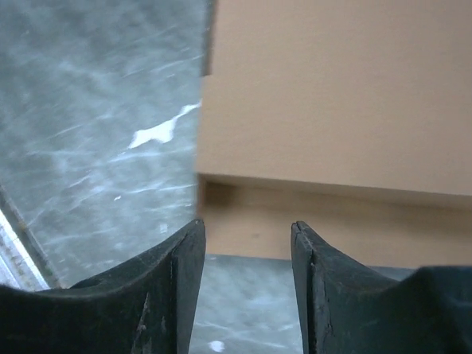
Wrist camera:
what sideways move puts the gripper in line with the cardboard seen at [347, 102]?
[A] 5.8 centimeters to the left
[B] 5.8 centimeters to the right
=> [B]
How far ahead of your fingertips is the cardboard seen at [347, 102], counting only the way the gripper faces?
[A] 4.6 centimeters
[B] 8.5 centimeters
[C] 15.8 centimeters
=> [B]
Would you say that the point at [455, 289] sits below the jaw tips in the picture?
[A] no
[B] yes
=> [B]
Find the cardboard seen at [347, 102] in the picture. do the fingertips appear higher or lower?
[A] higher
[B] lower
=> [B]
